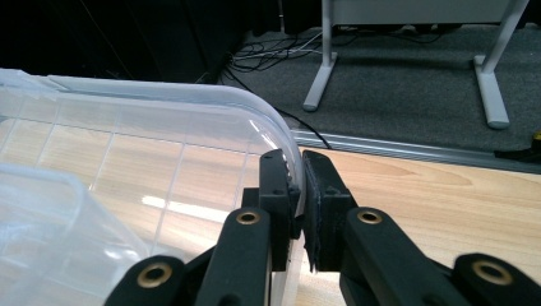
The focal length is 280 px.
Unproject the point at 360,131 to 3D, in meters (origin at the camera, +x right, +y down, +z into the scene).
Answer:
(0.397, -0.092, 1.217)

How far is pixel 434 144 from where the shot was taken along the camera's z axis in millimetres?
1115

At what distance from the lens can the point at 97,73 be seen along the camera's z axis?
125.5 centimetres

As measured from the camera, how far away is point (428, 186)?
0.881ft

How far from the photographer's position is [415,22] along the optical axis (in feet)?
4.16

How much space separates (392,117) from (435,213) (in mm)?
1092

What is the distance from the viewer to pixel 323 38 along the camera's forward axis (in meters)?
1.41

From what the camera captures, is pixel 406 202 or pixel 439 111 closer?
pixel 406 202

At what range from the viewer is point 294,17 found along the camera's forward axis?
5.929 feet

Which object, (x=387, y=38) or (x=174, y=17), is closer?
(x=174, y=17)

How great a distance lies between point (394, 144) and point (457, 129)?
282 millimetres

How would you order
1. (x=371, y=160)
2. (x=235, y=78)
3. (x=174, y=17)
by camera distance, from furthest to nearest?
(x=235, y=78)
(x=174, y=17)
(x=371, y=160)

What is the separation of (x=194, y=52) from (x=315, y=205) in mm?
1526

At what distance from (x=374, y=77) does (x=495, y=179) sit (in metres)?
1.30

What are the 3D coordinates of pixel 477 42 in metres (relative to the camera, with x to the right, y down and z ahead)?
(1.131, -0.600, 1.498)

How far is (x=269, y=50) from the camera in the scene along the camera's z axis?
1785mm

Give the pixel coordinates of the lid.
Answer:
(192, 96)

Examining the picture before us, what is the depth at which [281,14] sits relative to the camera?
5.935 ft
